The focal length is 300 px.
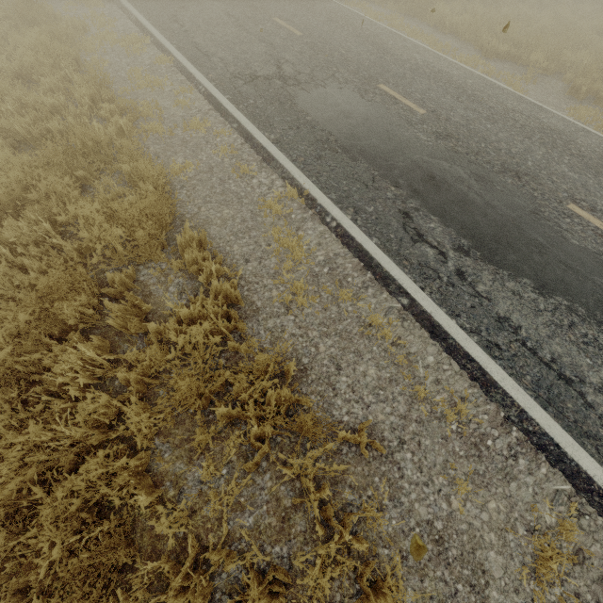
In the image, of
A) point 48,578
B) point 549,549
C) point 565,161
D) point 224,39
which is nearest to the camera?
point 48,578

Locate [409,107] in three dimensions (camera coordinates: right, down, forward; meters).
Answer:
(2.42, -4.35, 6.77)

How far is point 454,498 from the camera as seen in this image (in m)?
2.93

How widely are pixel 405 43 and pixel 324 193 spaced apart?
8.03 meters

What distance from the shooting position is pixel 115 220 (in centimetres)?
430

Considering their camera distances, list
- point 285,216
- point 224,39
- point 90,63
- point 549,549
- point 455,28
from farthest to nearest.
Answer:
point 455,28, point 224,39, point 90,63, point 285,216, point 549,549

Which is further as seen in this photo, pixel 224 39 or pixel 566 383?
pixel 224 39

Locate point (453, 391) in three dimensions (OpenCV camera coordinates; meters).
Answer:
(1.71, 1.01, 3.40)

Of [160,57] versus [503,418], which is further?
[160,57]

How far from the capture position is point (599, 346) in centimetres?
374

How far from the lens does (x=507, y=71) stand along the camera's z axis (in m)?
9.32

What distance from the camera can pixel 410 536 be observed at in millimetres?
2736

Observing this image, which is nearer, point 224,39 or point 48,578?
point 48,578

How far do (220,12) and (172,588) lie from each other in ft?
43.5

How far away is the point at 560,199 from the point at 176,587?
7.42 metres

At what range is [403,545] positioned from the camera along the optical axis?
270 centimetres

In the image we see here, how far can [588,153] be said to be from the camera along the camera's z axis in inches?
252

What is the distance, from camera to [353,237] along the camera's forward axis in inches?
180

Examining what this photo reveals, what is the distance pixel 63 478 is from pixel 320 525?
2.36m

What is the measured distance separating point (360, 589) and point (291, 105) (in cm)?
782

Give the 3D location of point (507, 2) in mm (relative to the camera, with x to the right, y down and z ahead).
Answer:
(8882, -12906, 13008)

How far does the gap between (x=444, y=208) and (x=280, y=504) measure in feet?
15.7

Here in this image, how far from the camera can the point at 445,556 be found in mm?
2678
